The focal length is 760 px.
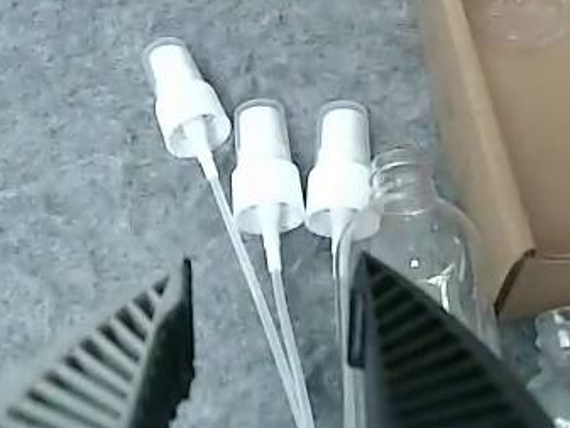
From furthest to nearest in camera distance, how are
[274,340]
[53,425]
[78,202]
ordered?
[78,202], [274,340], [53,425]

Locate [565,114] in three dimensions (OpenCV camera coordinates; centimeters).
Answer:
(10.0, -3.6, 27.1)

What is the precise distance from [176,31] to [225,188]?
0.079 metres

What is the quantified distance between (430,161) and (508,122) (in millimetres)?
32

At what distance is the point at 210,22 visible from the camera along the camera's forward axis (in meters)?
0.309

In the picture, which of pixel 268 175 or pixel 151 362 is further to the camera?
pixel 268 175

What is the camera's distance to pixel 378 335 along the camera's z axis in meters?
0.110

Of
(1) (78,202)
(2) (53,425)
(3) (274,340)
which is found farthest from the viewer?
(1) (78,202)

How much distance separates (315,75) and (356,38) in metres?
0.024

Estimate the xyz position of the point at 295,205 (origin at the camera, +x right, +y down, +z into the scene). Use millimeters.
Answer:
(3, -3, 252)

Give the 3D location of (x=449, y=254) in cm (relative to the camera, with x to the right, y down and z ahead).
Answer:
(5.2, 1.3, 24.5)

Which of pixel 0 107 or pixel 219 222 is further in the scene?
pixel 0 107

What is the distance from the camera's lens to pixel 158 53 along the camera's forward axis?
0.286 m

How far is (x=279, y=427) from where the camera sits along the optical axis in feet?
0.766

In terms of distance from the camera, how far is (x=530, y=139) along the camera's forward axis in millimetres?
268

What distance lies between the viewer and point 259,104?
0.907ft

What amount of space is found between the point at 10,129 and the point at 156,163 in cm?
6.3

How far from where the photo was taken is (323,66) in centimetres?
29.3

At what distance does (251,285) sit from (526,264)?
9.2cm

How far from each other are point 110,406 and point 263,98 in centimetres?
18.8

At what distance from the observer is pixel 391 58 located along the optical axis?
0.955 ft

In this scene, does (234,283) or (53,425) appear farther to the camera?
(234,283)

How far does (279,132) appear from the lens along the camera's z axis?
265mm
